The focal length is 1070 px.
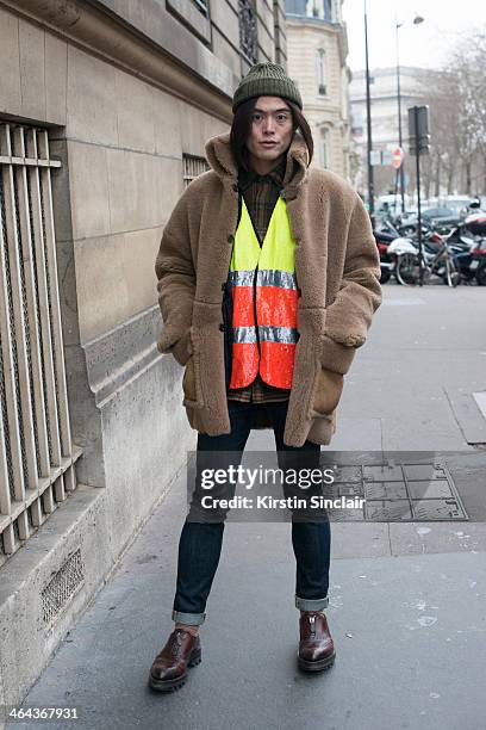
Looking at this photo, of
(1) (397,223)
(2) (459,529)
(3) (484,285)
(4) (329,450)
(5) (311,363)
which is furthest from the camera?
(1) (397,223)

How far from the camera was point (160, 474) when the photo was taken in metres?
5.84

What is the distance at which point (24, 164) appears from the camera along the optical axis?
4168 millimetres

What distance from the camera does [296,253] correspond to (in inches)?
139

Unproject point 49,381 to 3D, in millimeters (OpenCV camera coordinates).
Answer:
(-802, 67, 4426)

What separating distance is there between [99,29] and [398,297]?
41.5ft

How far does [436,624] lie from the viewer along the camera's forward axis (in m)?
4.04

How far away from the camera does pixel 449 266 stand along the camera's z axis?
61.7 ft

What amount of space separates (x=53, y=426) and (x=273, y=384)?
123cm

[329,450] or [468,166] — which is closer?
[329,450]

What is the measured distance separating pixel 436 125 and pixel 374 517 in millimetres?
73479

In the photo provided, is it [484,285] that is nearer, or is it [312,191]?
[312,191]

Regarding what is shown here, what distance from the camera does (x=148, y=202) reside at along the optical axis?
246 inches

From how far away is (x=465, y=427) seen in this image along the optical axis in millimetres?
7398

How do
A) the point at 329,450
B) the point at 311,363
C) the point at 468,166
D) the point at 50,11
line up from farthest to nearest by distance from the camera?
the point at 468,166, the point at 329,450, the point at 50,11, the point at 311,363

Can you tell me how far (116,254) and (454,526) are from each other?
2.15m

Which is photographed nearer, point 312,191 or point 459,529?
point 312,191

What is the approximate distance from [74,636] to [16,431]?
2.67 feet

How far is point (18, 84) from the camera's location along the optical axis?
4.04 meters

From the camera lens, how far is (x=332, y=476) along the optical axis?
621cm

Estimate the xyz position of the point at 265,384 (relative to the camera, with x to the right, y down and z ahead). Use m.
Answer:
(0.07, 0.07, 3.62)

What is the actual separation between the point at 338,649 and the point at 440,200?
51281 mm

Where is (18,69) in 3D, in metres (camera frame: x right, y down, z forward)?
(-0.85, -1.12, 4.04)
